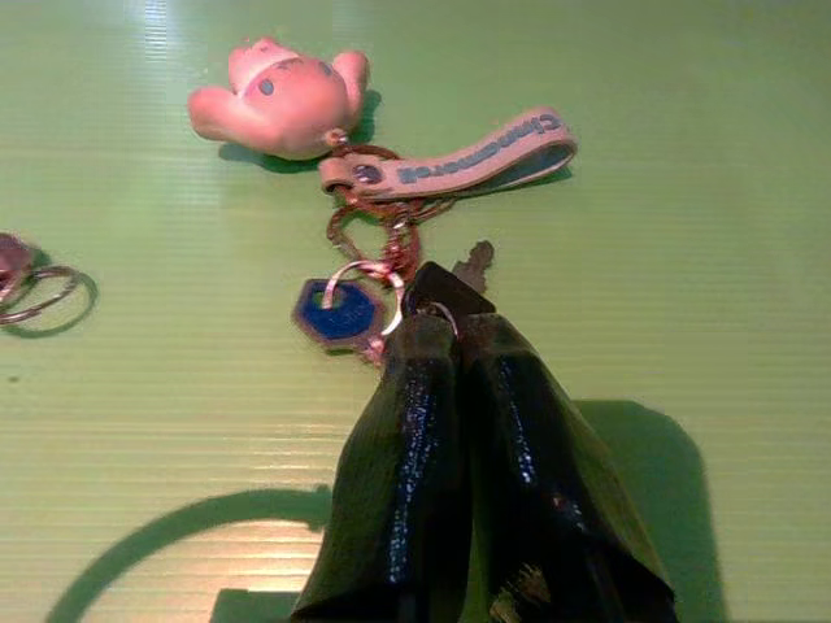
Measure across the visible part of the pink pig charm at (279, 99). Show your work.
True span ~ 4.4 cm
Opposite edges: (202, 88), (362, 111)
Span in the image = sqrt((362 - 202)**2 + (111 - 88)**2) = 162 px
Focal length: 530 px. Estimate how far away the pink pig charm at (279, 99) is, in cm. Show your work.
Distance = focal length * true span / span in the image = 530 * 4.4 / 162 = 14.4 cm
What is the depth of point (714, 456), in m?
0.114
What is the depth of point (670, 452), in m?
0.115
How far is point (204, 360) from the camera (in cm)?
12.3
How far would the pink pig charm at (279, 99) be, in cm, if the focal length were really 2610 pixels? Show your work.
Distance = focal length * true span / span in the image = 2610 * 4.4 / 162 = 70.9 cm
